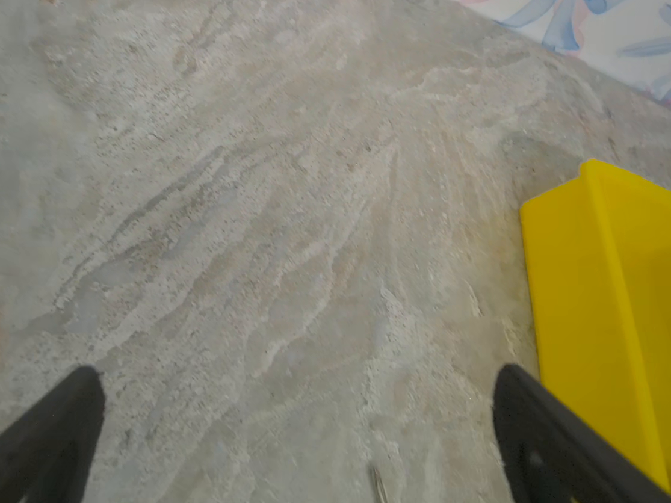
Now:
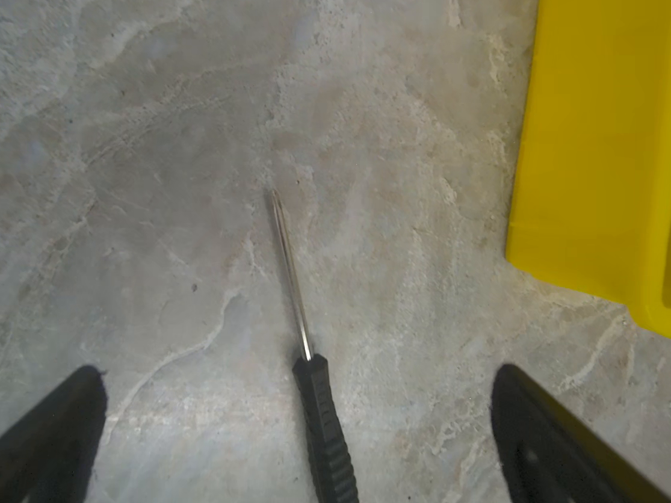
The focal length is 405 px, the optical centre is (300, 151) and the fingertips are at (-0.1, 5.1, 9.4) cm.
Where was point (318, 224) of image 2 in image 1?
[407, 496]
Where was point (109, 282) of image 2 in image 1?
out of view
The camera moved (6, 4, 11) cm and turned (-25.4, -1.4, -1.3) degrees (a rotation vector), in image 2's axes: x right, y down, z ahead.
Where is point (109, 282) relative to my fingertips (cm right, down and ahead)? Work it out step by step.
In image 1: out of view, so can't triangulate
Depth by eye ≈ 15.9 cm
Right of the camera ≈ -7.5 cm
Down from the camera ≈ 4.8 cm
From the fingertips = (right, down, depth) - fingertips = (-7.5, 4.8, 15.9) - (-0.1, 5.1, 9.4) = (-7.4, -0.3, 6.5) cm
Between the fingers? no
